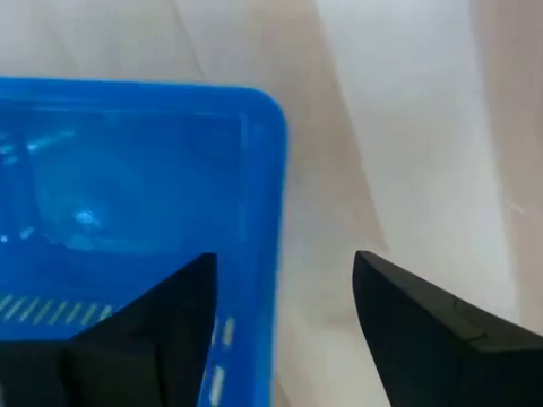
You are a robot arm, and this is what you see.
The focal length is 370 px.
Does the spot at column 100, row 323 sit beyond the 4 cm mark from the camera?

yes

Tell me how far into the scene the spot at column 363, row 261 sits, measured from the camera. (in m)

0.101 m

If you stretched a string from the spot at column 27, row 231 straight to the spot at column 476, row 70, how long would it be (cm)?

18.5 cm

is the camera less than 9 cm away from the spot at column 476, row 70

no

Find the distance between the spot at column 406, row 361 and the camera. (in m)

0.079 m

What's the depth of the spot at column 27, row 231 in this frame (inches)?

6.0 in

